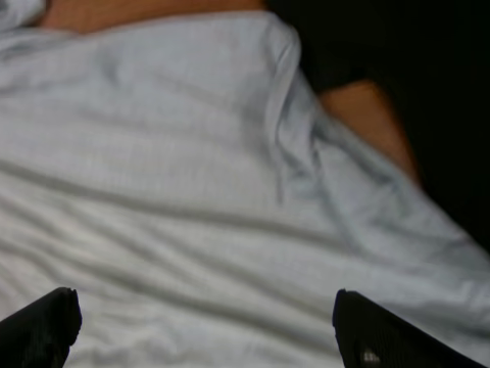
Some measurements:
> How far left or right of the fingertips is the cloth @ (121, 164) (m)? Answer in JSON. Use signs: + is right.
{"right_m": -0.073}
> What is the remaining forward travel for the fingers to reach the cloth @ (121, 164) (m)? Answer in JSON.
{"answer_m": 0.190}
